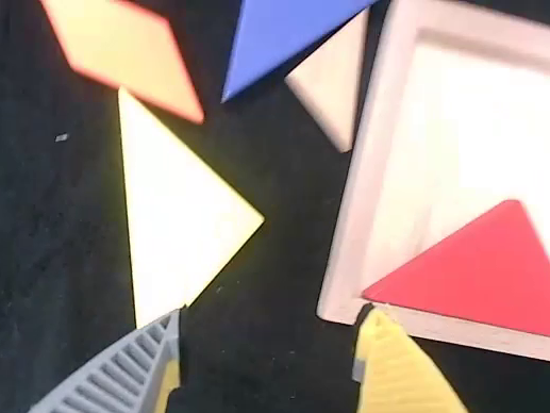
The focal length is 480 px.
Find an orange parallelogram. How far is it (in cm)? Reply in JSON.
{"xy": [119, 48], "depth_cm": 16.7}
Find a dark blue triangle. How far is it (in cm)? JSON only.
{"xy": [289, 37], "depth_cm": 16.6}
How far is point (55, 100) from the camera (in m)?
0.170
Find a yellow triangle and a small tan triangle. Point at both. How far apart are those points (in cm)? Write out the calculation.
Yellow triangle: pixel (178, 218), depth ≈ 17.8 cm
Small tan triangle: pixel (332, 85), depth ≈ 17.1 cm
Offset across the image ≈ 7.2 cm
Depth offset = 17.8 - 17.1 = 0.7 cm
Total distance = √(offset across the image² + depth offset²) = √(7.2² + 0.7²) = 7.2 cm
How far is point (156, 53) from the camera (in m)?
0.168
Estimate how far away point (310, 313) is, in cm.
18.8
